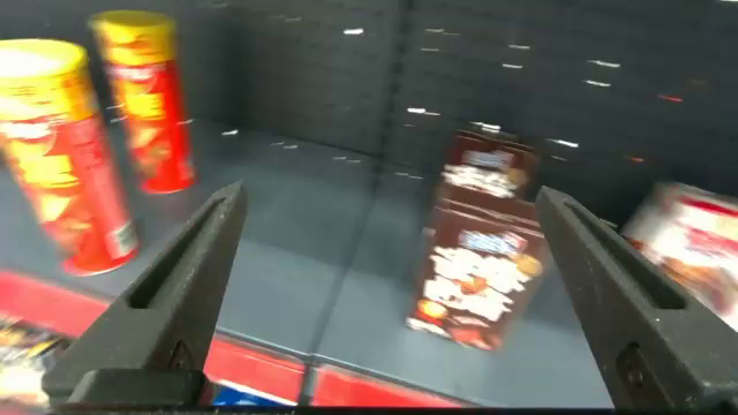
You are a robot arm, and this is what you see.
What's the range from the camera to the can near 52,138 in inches? Digits only.
12.8
What's the range from the camera to the brown cookie box near 469,303 in inches? Digits only.
13.3
How wide does the brown cookie box near 469,303 measure in inches? Digits only.
3.6
